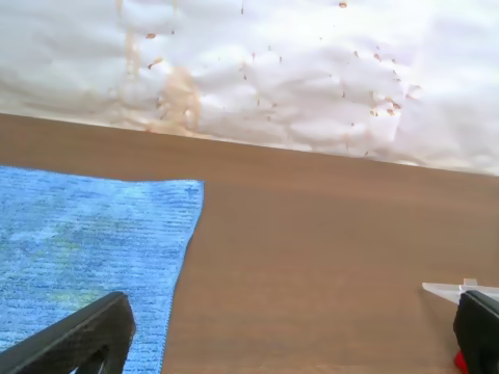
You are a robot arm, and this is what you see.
Q: Which way to the cloth located at (59, 255) from the tool tip, left or right?
A: Left, no doubt.
Q: how far do I still have to push forward to be even with the cloth located at (59, 255)
A: The cloth located at (59, 255) is 0.172 m ahead.
